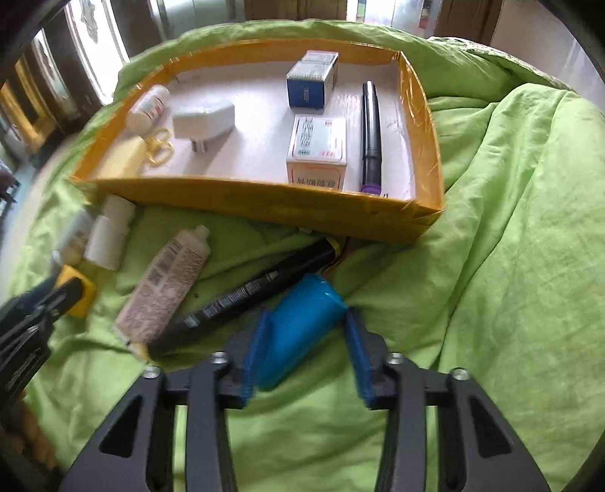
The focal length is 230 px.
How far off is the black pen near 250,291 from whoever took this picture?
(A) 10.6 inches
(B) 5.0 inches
(B) 5.0 inches
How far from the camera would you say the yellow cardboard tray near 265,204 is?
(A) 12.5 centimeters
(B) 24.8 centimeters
(A) 12.5 centimeters
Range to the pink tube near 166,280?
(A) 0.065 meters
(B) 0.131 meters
(B) 0.131 meters
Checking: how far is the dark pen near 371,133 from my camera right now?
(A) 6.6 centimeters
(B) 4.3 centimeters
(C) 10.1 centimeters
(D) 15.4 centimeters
(D) 15.4 centimeters
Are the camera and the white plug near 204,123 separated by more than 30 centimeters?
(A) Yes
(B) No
(B) No
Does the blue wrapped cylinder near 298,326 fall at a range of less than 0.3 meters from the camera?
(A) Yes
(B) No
(A) Yes
